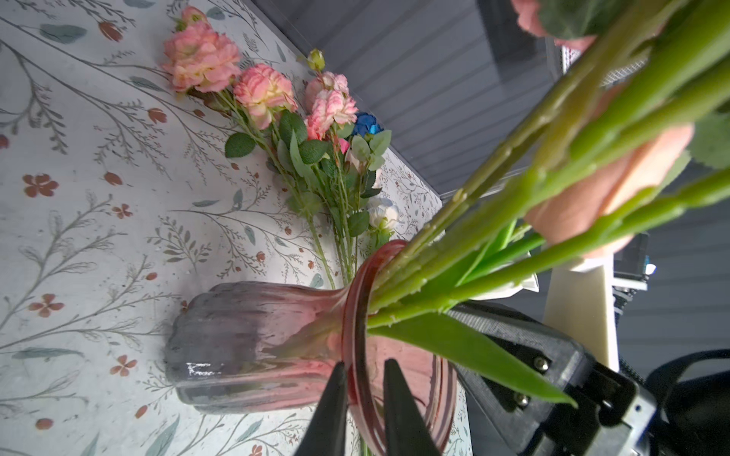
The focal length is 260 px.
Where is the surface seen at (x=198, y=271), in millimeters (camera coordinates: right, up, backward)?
(-163, -39, -250)

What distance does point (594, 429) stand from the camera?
12.6 cm

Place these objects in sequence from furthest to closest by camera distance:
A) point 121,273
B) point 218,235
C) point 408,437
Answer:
1. point 218,235
2. point 121,273
3. point 408,437

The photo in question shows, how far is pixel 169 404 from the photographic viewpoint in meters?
0.211

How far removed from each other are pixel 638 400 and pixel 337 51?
56.3cm

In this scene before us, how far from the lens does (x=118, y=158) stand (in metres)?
0.220

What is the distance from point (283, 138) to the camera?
326 mm

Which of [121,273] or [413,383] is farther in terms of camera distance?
[121,273]

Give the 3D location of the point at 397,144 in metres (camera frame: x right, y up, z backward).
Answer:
(0.091, 0.219, -0.712)

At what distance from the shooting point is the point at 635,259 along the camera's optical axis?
16.1 cm

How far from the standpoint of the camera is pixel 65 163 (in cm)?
19.4

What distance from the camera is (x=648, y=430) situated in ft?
0.524

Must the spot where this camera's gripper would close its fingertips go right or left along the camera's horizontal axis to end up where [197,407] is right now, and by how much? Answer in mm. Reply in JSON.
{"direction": "left", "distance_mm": 136}

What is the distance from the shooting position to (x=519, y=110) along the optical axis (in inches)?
23.82

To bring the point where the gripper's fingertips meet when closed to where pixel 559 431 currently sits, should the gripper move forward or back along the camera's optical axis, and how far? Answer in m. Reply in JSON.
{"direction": "forward", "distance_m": 0.041}

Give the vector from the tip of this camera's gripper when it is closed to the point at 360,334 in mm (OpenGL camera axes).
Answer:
(-1, 13, -3)

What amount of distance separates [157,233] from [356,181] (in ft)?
0.876

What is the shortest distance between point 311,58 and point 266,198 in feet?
0.743

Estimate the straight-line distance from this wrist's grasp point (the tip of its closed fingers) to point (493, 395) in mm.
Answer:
94

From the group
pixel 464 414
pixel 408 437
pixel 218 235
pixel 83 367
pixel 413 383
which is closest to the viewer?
pixel 408 437

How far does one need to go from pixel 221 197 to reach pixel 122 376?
0.166 meters

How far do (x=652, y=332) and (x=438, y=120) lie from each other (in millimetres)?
651

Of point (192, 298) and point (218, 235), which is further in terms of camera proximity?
point (218, 235)

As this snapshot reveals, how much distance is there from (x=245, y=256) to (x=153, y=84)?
183 mm

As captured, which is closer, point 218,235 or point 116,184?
point 116,184

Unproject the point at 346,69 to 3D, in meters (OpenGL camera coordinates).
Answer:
(-0.038, 0.301, -0.517)

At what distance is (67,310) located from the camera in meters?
0.180
